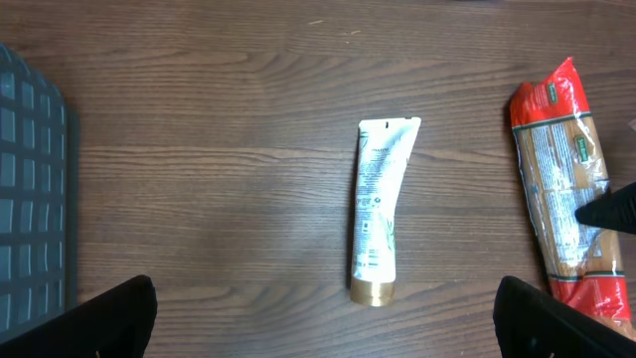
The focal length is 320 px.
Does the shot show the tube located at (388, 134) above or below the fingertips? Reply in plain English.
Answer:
In the shot, the tube located at (388, 134) is above the fingertips.
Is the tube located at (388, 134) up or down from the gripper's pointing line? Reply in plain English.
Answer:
Go down.
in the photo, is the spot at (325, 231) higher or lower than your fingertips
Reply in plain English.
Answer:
In the photo, the spot at (325, 231) appears higher than the fingertips.
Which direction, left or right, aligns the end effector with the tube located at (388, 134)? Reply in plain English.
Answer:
Right.
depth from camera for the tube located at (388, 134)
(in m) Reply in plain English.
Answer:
0.373 m or so.
